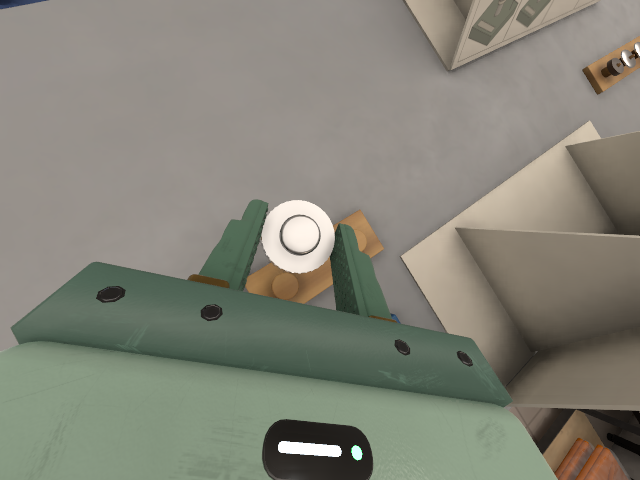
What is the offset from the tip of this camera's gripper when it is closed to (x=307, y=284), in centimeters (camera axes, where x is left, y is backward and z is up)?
(0.0, -7.9, -5.2)

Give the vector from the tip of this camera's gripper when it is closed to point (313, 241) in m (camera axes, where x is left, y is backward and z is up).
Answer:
(-0.009, 0.013, -0.010)

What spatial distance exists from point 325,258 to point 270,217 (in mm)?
41

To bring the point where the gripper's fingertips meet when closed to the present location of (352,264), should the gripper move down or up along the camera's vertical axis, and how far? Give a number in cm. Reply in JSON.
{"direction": "down", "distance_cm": 2.1}

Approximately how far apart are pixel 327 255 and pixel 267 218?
4.2cm

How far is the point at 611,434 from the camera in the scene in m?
1.361

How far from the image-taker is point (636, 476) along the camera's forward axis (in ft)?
4.017

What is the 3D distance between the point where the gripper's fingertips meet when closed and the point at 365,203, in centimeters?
13.6

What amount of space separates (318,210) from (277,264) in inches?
1.63

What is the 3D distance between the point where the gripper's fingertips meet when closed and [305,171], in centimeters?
12.3

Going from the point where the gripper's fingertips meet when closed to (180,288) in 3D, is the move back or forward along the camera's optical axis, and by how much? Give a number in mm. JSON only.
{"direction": "back", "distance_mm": 94}

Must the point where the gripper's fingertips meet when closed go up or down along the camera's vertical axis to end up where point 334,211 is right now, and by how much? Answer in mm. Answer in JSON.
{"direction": "up", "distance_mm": 22}

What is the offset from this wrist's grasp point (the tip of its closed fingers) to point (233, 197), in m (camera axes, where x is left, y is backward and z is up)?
(0.072, -0.082, 0.033)

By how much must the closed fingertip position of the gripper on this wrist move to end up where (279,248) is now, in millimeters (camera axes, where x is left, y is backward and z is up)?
(11, 13, -14)

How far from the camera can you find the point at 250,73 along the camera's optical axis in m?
0.258

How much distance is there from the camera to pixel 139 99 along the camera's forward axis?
0.227 metres

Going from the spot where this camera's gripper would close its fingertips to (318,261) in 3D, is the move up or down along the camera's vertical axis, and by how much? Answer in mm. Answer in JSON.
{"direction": "down", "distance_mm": 22}

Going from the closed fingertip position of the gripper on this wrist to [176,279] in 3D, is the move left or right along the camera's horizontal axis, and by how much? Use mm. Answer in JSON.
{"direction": "left", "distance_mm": 24}

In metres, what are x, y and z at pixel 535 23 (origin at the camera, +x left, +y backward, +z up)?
(-0.331, -0.368, 0.332)

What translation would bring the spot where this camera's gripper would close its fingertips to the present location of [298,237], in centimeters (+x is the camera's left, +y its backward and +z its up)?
(0.0, 1.5, -0.7)
